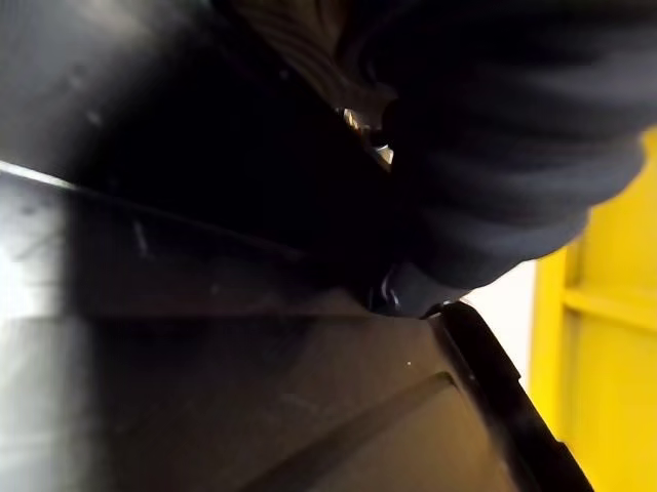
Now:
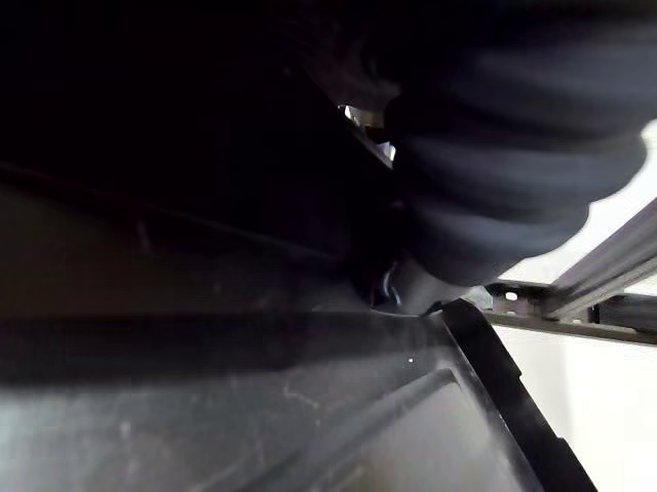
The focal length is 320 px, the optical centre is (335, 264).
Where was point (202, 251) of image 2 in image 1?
on the gripper
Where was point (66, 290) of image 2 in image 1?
on the gripper
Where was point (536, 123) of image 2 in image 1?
on the gripper
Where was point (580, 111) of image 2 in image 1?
on the gripper
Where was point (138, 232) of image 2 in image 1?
on the gripper
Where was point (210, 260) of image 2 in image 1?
on the gripper
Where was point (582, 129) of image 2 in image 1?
on the gripper
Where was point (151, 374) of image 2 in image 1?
on the gripper
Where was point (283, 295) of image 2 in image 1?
on the gripper
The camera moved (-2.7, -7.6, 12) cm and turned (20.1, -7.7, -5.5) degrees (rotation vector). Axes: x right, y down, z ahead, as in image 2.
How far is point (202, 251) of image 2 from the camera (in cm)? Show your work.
In image 1: it moves with the camera, so can't triangulate
Estimated depth ≈ 8.4 cm
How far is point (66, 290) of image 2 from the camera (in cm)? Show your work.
In image 1: it moves with the camera, so can't triangulate
Estimated depth ≈ 5.8 cm
